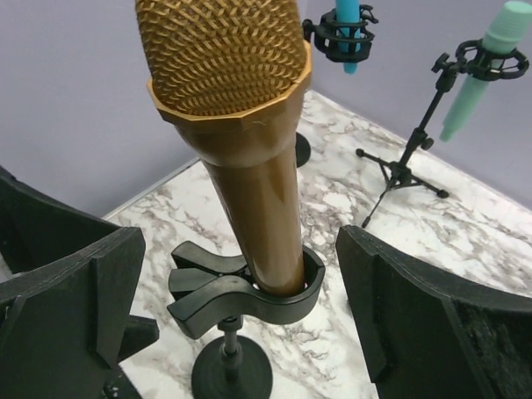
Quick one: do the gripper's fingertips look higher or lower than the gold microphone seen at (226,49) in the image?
In the image, the gripper's fingertips appear lower than the gold microphone seen at (226,49).

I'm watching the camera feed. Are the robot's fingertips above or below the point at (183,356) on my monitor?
The robot's fingertips appear above the point at (183,356) in the image.

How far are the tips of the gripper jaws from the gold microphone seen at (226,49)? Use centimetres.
8.6 centimetres from the fingertips.

